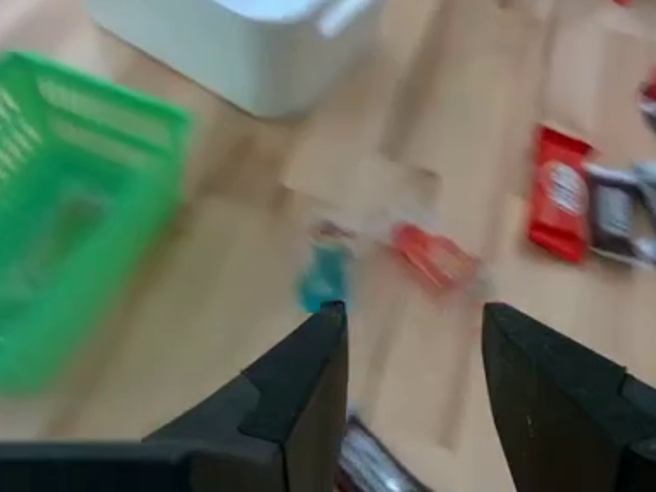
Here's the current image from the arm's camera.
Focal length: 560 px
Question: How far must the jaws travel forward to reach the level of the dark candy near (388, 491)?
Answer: 8.6 centimeters.

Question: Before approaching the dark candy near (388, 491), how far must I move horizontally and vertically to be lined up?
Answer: 0.1 centimeters to the left; 12.9 centimeters down.

